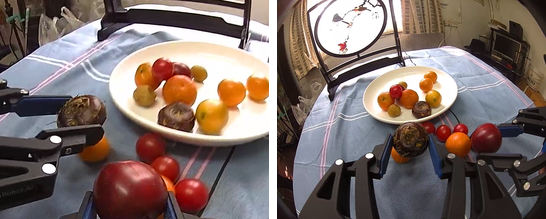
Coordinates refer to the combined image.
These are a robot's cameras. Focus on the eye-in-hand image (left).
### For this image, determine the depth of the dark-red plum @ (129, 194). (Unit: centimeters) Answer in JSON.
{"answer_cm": 9.6}

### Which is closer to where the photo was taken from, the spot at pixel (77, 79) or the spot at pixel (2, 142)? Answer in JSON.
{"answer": "spot at pixel (2, 142)"}

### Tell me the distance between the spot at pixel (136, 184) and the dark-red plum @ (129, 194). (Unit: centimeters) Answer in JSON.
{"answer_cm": 0.6}

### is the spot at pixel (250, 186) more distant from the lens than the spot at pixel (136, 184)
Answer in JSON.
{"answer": true}

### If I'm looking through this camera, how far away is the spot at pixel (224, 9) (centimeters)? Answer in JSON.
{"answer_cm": 100.2}

